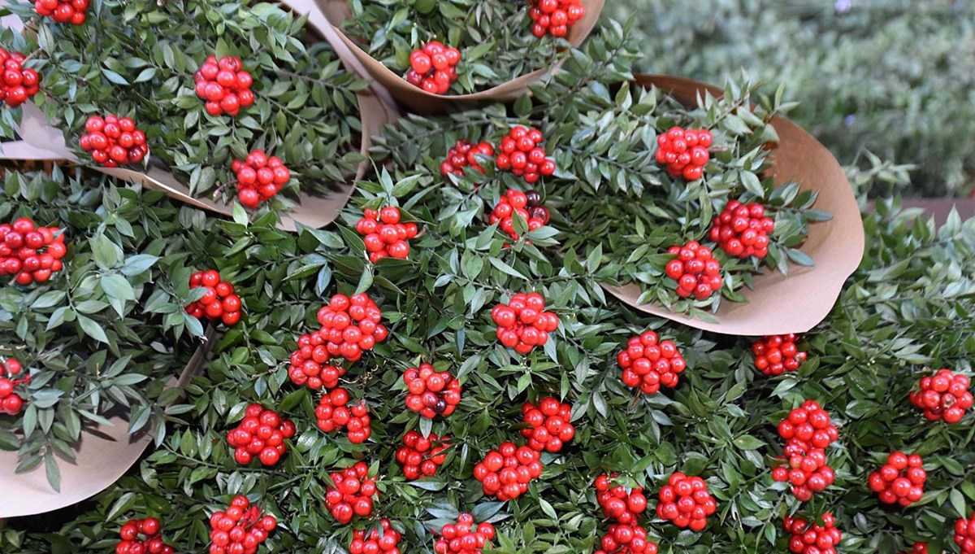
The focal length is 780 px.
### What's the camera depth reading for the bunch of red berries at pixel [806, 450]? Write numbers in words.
Forty-nine centimetres.

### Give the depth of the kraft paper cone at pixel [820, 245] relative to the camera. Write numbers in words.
Fifty-three centimetres.

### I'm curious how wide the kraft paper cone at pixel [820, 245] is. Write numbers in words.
Eighteen centimetres.

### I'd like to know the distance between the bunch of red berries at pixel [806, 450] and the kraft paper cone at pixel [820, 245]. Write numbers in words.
Fourteen centimetres.

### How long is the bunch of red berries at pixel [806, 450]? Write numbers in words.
Six centimetres.

